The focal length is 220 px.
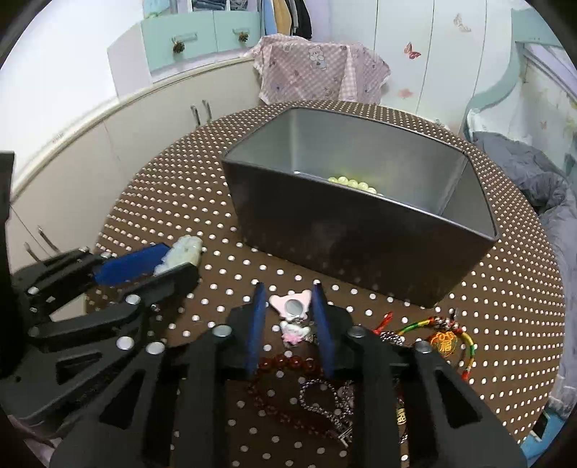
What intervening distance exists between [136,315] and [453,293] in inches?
7.34

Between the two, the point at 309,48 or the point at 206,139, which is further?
the point at 309,48

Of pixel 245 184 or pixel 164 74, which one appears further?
pixel 164 74

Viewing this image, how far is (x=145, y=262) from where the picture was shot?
12.9cm

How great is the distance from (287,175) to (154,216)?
14.9 centimetres

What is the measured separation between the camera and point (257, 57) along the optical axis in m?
0.83

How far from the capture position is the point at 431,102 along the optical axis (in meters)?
1.15

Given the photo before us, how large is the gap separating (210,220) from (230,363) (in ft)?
0.42

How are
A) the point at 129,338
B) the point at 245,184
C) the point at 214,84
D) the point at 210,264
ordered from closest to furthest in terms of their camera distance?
the point at 129,338 < the point at 245,184 < the point at 210,264 < the point at 214,84

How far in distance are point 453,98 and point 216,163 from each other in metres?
1.74

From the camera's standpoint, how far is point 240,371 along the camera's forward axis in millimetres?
62

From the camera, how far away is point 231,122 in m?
0.31

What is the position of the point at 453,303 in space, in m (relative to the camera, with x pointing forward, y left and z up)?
(0.114, -0.111, -0.046)

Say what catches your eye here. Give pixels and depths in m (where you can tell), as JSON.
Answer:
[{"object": "bed", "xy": [534, 172]}, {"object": "dark metal box", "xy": [342, 230], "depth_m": 0.102}, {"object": "pink charm", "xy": [292, 304], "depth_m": 0.118}, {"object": "silver chain", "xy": [321, 396]}, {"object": "dark red bead bracelet", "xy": [289, 361]}, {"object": "gold charm", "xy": [441, 340], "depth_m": 0.092}]

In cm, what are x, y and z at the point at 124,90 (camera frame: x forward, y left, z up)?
(62.0, 71.9, 63.6)

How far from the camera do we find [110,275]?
10.5 centimetres

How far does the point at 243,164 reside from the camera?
0.10 metres

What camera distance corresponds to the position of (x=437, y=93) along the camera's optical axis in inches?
42.29
